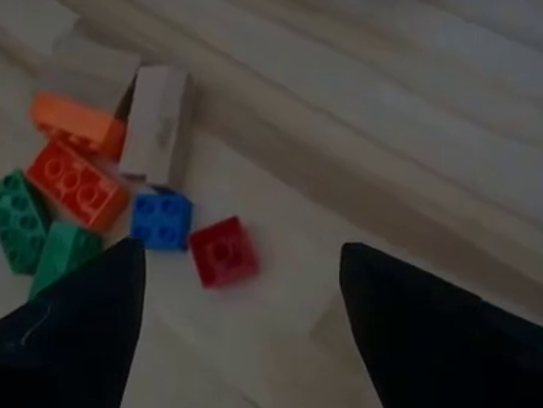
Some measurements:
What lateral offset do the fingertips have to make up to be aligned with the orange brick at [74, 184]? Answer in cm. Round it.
9 cm left
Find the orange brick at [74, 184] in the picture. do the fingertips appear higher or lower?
lower
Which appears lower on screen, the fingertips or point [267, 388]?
point [267, 388]
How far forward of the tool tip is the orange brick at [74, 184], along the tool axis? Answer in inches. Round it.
7 in
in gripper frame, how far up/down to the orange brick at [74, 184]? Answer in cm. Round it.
6 cm down
